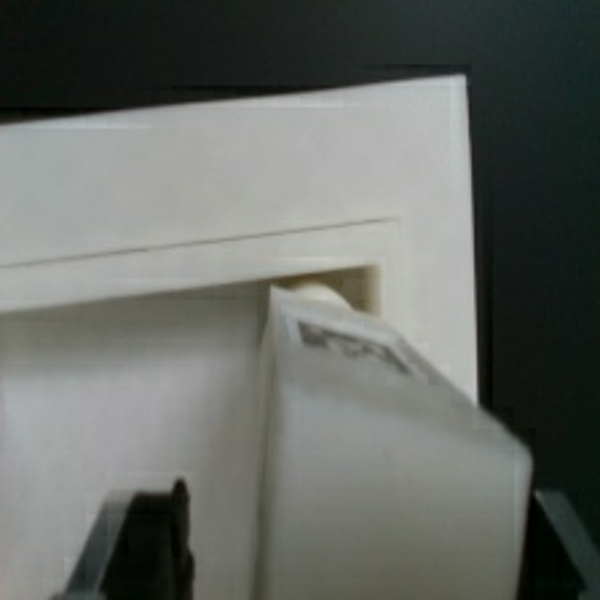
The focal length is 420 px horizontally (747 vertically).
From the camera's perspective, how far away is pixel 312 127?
113 millimetres

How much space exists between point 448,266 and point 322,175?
0.037 metres

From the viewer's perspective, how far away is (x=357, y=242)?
4.51 inches

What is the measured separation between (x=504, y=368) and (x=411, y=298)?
0.183 feet

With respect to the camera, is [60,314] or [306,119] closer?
[306,119]

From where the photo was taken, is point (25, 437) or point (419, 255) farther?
point (25, 437)

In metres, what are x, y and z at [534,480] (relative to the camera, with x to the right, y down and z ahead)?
(0.083, 0.038, 0.154)

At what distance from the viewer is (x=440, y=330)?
117 mm

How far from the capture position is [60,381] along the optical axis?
0.448 ft

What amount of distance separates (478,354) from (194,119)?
0.106 meters

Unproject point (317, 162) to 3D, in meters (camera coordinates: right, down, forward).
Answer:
(0.003, -0.020, 0.113)

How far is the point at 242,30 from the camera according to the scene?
0.138 m

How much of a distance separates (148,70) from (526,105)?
12.7cm

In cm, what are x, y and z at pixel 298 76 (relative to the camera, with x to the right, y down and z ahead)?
(-0.2, -4.1, 14.0)

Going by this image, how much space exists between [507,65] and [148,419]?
0.138m

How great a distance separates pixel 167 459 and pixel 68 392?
34mm

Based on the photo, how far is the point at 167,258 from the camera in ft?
0.365

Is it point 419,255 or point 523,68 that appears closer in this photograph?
point 419,255

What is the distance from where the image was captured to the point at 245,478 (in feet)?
0.465

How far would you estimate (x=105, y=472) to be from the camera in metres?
0.139

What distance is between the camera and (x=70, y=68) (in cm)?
13.4
